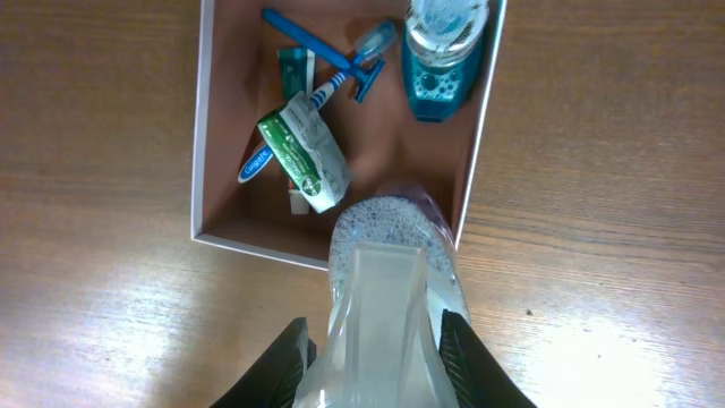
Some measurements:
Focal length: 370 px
Is the surface at column 406, row 81 at a shallower depth than the surface at column 489, row 387? Return a boolean. Answer: false
Please tell me the depth of the surface at column 589, row 41 as seen from the camera. Answer: 286 mm
Tell me how far into the scene the surface at column 337, row 193 sits, measured from the camera. Answer: 292 mm
